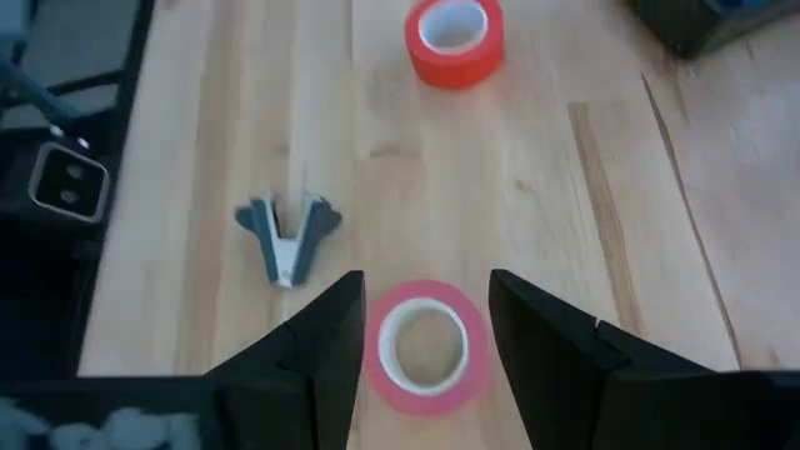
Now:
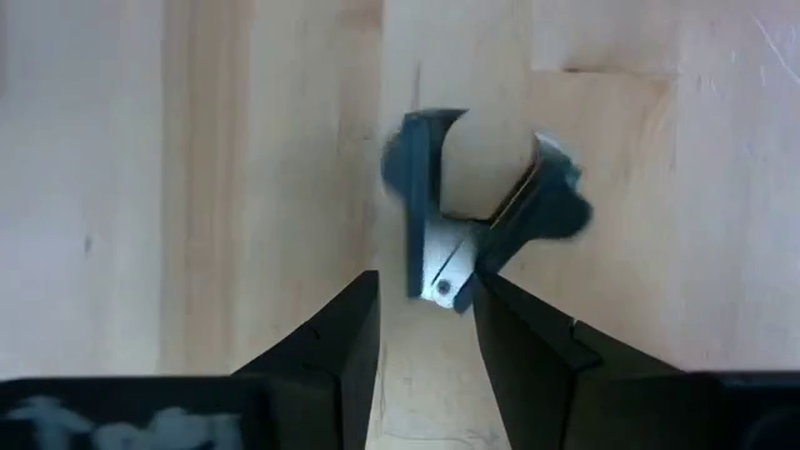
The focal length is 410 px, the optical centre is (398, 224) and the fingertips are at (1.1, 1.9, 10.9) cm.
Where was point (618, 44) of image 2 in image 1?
[395, 140]
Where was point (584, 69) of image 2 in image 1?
[380, 155]
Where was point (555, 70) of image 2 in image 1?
[367, 158]
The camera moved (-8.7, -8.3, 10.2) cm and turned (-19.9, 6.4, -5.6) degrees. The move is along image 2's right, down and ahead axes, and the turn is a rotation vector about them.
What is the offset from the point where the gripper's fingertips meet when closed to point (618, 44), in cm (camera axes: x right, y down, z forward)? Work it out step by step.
Same point in image 1: (395, 140)
Lens distortion: small
Corrected for the turn = (395, 140) rotated by (19.9, -6.4, 5.6) degrees = (362, -30)
Disparity in x = 362 − 618 = -256 px
Pixels from centre = 362 − 398 = -36 px
Depth = (focal length × move right − pixels from centre × move ahead) ÷ disparity = (410 × (-8.7) − (-36) × 10.2) ÷ (-256) = (-3567 − (-367.2)) ÷ (-256) = -3199.8 ÷ (-256) = 12.5 cm
Right of the camera = (x − centre x) × depth ÷ focal length = (618 − 398) × 12.5 ÷ 410 = 6.7 cm
Down from the camera = (y − centre y) × depth ÷ focal length = (44 − 224) × 12.5 ÷ 410 = -5.5 cm
Offset = (right, down, depth) − fingertips = (6.7, -5.5, 12.5) − (1.1, 1.9, 10.9) = (5.6, -7.4, 1.6) cm
If I closed now, would that point be between the fingertips? no
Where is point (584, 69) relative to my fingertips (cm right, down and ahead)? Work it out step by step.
Same point in image 1: (380, 155)
Lens distortion: small
Corrected for the turn = (380, 155) rotated by (19.9, -6.4, 5.6) degrees = (343, -13)
Disparity in x = 343 − 584 = -241 px
Pixels from centre = 343 − 398 = -55 px
Depth = (focal length × move right − pixels from centre × move ahead) ÷ disparity = (410 × (-8.7) − (-55) × 10.2) ÷ (-241) = (-3567 − (-561)) ÷ (-241) = -3006 ÷ (-241) = 12.5 cm
Right of the camera = (x − centre x) × depth ÷ focal length = (584 − 398) × 12.5 ÷ 410 = 5.7 cm
Down from the camera = (y − centre y) × depth ÷ focal length = (69 − 224) × 12.5 ÷ 410 = -4.7 cm
Offset = (right, down, depth) − fingertips = (5.7, -4.7, 12.5) − (1.1, 1.9, 10.9) = (4.6, -6.6, 1.6) cm
If I closed now, would that point be between the fingertips? no
